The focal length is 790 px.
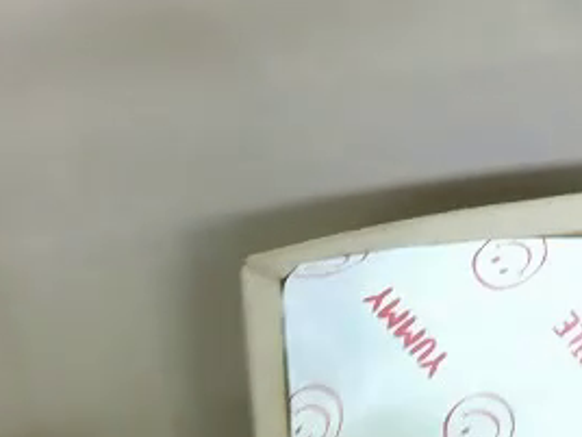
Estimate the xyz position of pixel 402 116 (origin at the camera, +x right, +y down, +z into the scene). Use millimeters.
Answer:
(25, -23, 178)

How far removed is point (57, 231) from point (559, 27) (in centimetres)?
12.7

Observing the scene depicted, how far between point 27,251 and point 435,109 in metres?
0.10

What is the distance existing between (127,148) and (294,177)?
3.8 cm

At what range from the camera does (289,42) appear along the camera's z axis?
175 millimetres

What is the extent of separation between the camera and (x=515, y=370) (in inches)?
7.16

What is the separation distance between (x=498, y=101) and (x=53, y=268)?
110mm

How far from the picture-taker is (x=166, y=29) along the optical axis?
0.568 ft

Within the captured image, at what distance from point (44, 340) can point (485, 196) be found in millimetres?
108

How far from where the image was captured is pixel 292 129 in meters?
0.18

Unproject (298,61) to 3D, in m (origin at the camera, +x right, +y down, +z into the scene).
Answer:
(0.002, -0.035, 0.175)

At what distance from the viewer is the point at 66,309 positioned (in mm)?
174

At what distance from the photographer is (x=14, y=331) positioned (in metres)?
0.17

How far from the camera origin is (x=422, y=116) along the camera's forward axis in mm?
178

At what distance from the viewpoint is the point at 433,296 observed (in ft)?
0.59

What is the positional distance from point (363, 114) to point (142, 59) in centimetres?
5.1

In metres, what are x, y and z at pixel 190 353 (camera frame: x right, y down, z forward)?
(-0.023, 0.031, 0.177)

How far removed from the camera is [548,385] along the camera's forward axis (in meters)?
0.18
